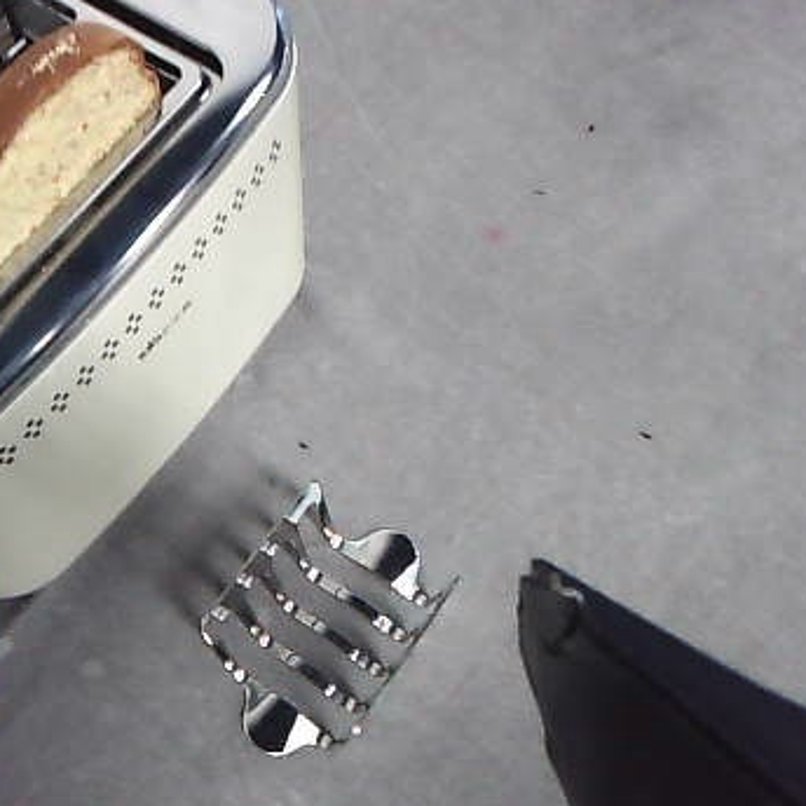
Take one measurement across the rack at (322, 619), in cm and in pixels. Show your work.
Real size ~ 10.7 cm
Opposite edges: (246, 729), (373, 533)
Size in the image = sqrt((373 - 246)**2 + (729 - 533)**2) = 234 px
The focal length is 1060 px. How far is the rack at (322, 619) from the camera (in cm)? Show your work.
Depth = focal length * real size / size in the image = 1060 * 10.7 / 234 = 48.5 cm
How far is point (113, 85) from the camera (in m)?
0.369
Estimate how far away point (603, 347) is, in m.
0.539
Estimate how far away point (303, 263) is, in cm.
54.4
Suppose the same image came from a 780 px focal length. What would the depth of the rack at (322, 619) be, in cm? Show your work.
Depth = focal length * real size / size in the image = 780 * 10.7 / 234 = 35.7 cm
